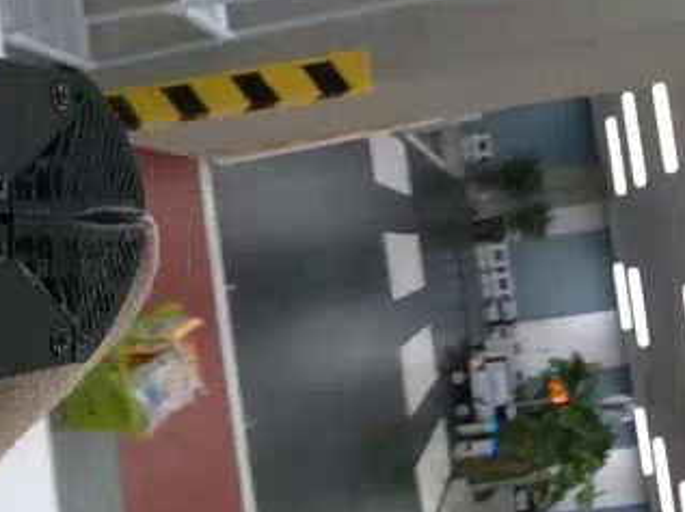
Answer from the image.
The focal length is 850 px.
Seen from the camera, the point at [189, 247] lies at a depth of 2.96 m.
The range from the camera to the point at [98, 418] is 2.06 m.
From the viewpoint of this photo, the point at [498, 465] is 8.72 m away.
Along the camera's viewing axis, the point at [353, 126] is 2.79 m out.
